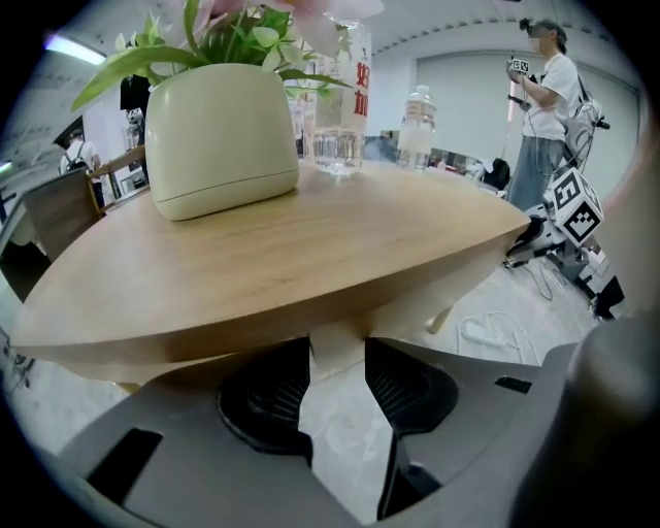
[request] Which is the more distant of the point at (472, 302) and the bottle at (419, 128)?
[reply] The point at (472, 302) lies farther out.
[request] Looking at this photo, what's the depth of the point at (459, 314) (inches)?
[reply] The point at (459, 314) sits about 21 inches away.
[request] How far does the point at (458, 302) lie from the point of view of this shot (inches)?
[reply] About 22 inches.
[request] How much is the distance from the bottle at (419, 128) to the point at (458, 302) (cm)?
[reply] Roughly 67 centimetres in a straight line.
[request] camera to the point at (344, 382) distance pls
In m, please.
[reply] Looks like 0.36 metres.
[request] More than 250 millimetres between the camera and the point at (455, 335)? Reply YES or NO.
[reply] YES
